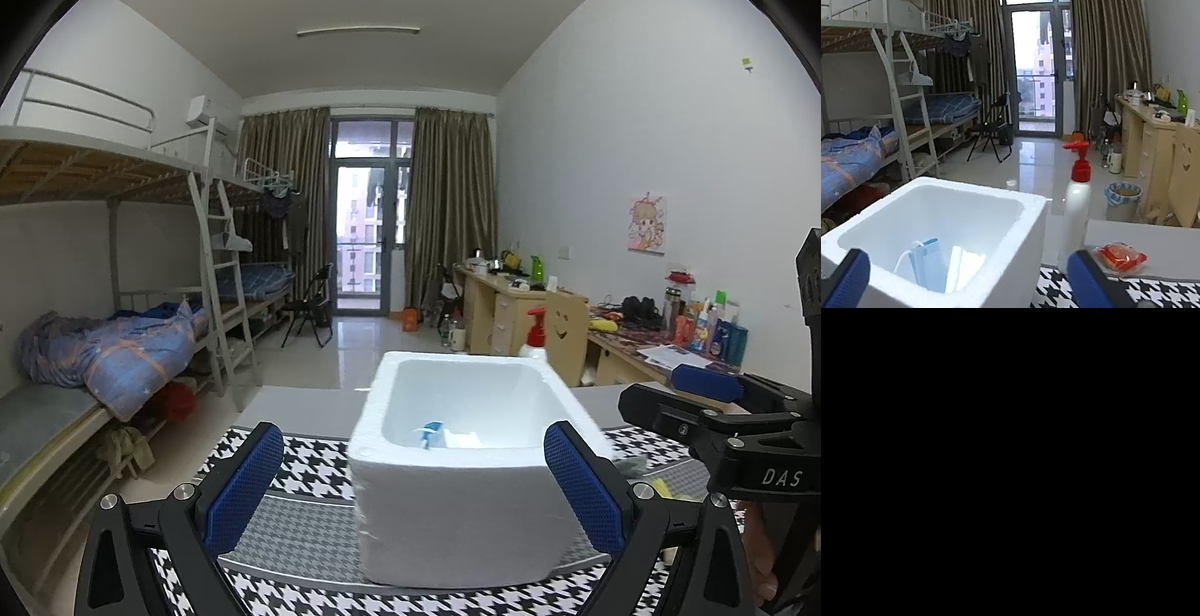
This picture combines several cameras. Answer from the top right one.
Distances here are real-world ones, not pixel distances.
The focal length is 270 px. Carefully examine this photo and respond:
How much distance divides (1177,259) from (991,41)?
3782mm

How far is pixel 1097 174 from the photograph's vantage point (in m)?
2.69

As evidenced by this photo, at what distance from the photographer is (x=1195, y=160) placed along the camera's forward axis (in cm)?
92.1

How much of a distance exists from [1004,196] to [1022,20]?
156.45 inches

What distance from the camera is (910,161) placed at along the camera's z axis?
1.87m

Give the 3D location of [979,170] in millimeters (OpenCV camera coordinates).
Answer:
(-325, 173, 2827)

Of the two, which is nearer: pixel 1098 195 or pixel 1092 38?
pixel 1098 195

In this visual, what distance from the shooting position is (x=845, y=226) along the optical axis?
218mm

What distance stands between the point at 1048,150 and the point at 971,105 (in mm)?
1193

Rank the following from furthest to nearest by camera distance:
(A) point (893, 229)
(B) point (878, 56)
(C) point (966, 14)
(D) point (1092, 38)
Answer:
1. (C) point (966, 14)
2. (D) point (1092, 38)
3. (B) point (878, 56)
4. (A) point (893, 229)

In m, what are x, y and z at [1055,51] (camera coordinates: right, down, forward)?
(0.698, -1.494, 3.678)

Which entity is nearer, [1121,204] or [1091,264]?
[1091,264]

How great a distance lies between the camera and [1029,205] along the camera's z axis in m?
0.27

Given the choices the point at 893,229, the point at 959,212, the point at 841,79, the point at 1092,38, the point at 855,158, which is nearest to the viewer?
the point at 893,229

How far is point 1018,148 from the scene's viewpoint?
11.709 ft

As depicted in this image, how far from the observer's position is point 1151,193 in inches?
66.27

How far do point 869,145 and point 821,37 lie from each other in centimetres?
97.7

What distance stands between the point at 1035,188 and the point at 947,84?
2424mm

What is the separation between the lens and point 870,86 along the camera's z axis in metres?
2.85

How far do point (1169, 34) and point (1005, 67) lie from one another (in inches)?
92.39

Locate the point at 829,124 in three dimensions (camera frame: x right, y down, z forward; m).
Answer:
(-1.810, -0.346, 2.237)

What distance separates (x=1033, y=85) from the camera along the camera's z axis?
3937 millimetres

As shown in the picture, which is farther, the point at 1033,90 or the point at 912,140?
the point at 1033,90
